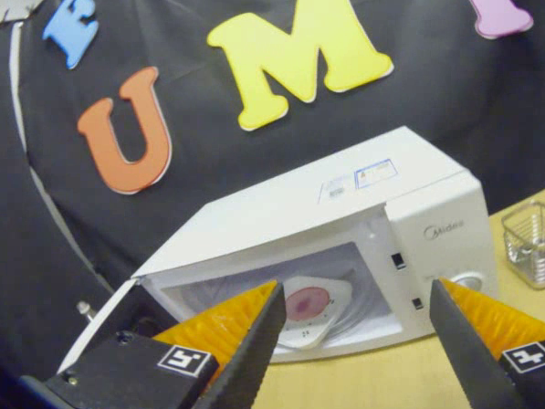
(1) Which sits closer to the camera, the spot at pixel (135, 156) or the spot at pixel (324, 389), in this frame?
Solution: spot at pixel (324, 389)
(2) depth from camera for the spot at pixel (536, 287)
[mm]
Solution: 261
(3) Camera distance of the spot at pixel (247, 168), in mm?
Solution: 698
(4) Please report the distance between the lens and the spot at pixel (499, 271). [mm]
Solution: 342
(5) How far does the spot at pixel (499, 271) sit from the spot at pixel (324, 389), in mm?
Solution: 334
